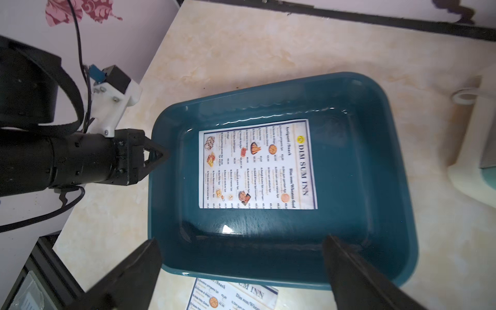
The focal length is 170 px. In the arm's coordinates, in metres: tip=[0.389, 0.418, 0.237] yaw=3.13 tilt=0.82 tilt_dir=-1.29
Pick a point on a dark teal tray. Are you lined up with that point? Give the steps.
Dark teal tray: pixel (381, 172)
Spot straight below the gripper: (280, 222)
Error right in the picture ≈ 0.144 m
Error up in the picture ≈ 0.068 m
Picture right, in the arm's axes = (cos(yaw), sin(yaw)) = (cos(3.13), sin(3.13)) = (-1.000, 0.012)
Picture up, in the arm's axes = (-sin(yaw), cos(yaw)) = (-0.012, -1.000)
Move = error right × picture right + error up × picture up = 0.144 × (-1.000, 0.012) + 0.068 × (-0.012, -1.000) = (-0.145, -0.066) m
New position = tip + move = (0.389, 0.418) + (-0.145, -0.066) = (0.244, 0.352) m
Distance to move = √((-0.145)² + (-0.066)²) = 0.159 m
Lined up (within 0.02 m)? 0.159 ≥ 0.02, so no
